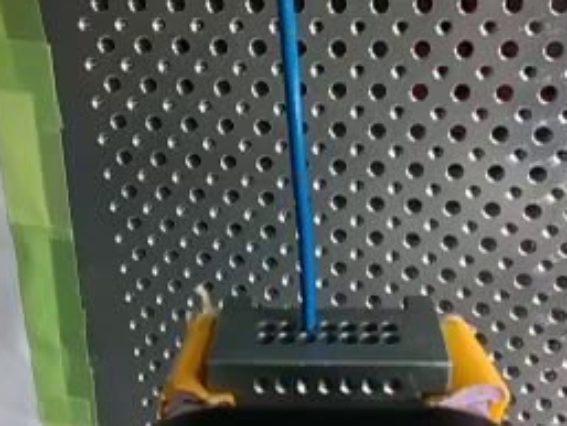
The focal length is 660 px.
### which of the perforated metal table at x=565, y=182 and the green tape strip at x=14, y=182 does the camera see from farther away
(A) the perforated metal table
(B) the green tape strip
B

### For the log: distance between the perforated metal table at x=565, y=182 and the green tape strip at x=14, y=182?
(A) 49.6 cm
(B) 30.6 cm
B

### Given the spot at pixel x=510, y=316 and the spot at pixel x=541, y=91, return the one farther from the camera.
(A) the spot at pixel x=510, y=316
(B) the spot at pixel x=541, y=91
A

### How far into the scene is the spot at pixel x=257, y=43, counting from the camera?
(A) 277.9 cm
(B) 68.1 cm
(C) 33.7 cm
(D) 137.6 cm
C

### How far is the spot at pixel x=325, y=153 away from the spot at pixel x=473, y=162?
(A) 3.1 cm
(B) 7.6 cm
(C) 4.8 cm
B

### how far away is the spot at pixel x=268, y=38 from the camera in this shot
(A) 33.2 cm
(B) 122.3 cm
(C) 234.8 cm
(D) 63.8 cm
A

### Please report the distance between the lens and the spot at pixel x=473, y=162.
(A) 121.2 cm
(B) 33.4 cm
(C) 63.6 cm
B

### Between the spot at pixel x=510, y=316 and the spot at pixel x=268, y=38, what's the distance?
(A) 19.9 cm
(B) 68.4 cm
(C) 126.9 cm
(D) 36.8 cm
A

